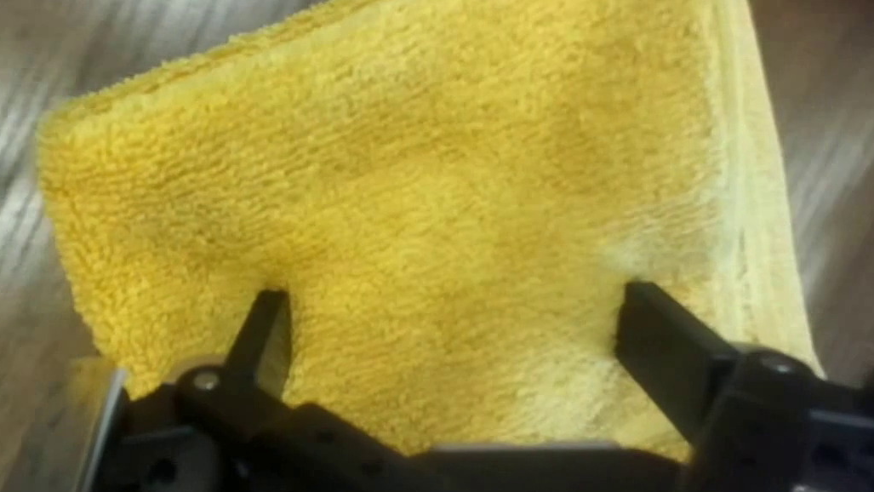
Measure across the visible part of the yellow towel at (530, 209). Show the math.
Physical span ≈ 18.0 cm
Edge pixels: (77, 311), (781, 154)
Span in the image = √((781 - 77)² + (311 - 154)²) = 721 px
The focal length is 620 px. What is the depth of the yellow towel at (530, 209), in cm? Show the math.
Depth = focal length × physical span / span in the image = 620 × 18.0 / 721 = 15.5 cm
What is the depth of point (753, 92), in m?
0.153
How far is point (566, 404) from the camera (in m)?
0.164
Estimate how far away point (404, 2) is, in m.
0.145
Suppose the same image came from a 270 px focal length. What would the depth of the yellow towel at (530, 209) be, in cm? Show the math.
Depth = focal length × physical span / span in the image = 270 × 18.0 / 721 = 6.7 cm
